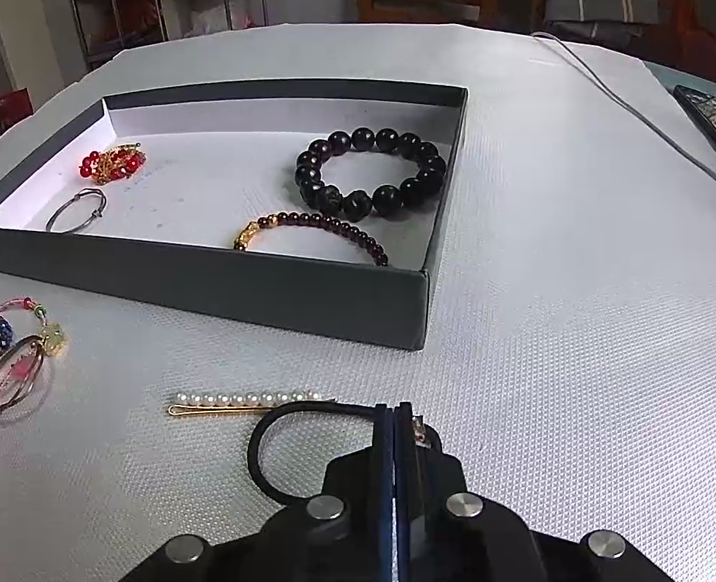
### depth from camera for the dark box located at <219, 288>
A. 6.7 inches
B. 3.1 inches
A

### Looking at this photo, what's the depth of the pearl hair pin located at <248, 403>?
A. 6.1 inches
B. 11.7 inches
A

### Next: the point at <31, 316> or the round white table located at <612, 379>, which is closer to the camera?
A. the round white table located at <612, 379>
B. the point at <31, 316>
A

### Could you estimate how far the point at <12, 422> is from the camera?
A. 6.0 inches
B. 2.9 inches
A

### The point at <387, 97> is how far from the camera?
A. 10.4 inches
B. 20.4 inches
A

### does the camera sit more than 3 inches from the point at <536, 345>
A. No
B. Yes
B

